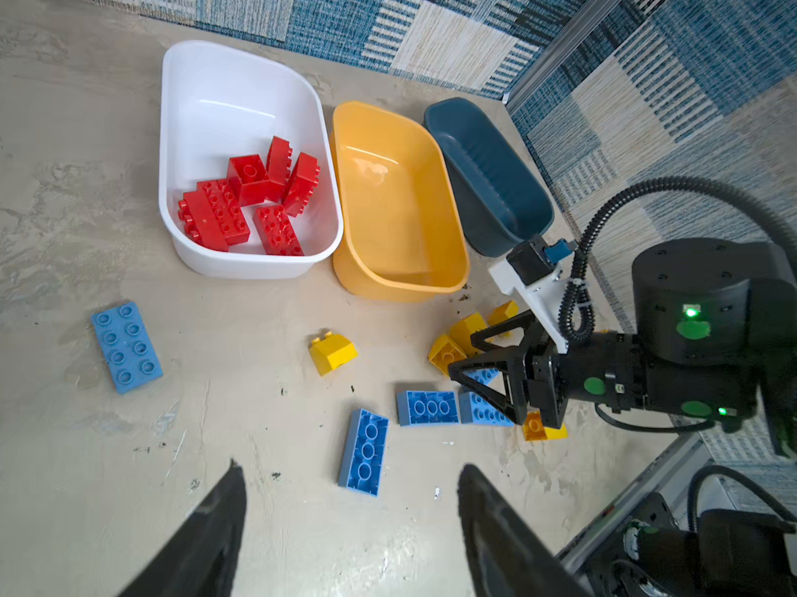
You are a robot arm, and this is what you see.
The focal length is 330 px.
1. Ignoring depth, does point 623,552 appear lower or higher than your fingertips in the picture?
lower
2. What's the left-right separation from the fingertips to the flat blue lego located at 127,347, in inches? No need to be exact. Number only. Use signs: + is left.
7
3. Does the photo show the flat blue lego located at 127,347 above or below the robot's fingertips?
above
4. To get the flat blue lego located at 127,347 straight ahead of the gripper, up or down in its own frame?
down
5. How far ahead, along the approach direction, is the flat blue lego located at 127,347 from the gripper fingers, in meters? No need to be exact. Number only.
0.16
